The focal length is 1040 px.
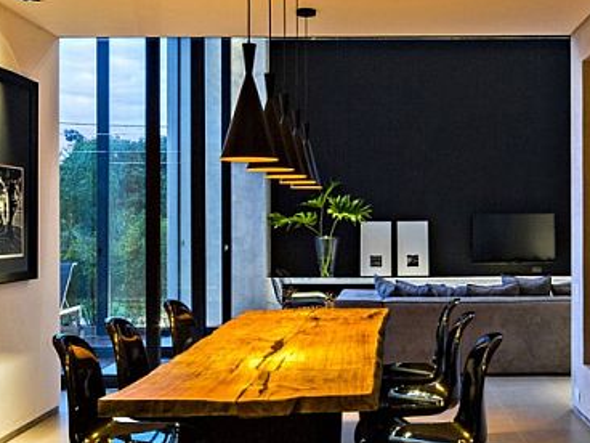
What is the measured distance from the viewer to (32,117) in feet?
22.4

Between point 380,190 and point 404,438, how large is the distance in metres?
9.18

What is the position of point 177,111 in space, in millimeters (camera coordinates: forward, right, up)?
(9393, -1065, 983)

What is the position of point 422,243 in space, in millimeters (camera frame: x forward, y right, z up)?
(12824, 1514, -275)

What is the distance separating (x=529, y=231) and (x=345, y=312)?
697 cm

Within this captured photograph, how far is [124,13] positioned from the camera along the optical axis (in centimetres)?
658

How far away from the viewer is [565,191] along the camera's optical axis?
42.9 ft

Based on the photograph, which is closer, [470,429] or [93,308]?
[470,429]

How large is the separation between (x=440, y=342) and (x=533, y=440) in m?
1.44

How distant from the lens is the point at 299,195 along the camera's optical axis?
1285 cm

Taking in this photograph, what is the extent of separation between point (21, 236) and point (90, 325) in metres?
1.87

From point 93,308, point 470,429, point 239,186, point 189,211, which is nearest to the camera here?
point 470,429

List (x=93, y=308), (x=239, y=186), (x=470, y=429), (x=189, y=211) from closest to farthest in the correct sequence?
1. (x=470, y=429)
2. (x=93, y=308)
3. (x=189, y=211)
4. (x=239, y=186)

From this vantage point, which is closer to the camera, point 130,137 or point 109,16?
point 109,16

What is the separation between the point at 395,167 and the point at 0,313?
7.53 metres

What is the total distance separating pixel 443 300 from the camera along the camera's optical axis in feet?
30.1

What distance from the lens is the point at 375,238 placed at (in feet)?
42.0

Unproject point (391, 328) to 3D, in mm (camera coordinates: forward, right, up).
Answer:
(9156, 833, -933)

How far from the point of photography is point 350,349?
13.9ft

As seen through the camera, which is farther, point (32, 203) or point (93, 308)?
point (93, 308)

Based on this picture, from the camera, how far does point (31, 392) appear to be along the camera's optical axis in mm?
6774

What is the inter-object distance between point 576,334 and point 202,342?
387 centimetres

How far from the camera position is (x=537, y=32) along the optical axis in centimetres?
758
